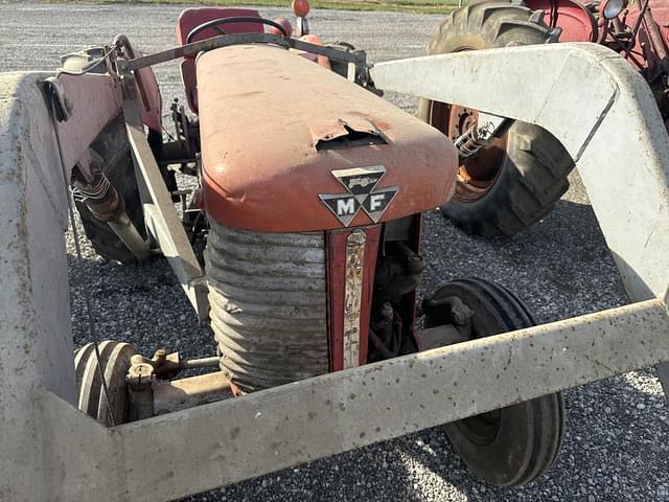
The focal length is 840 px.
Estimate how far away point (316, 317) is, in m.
2.061
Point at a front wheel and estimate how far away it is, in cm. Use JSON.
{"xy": [508, 427], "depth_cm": 254.0}
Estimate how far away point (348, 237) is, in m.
1.987
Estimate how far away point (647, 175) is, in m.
2.075
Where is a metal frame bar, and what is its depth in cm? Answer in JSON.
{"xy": [237, 40], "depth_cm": 302.5}
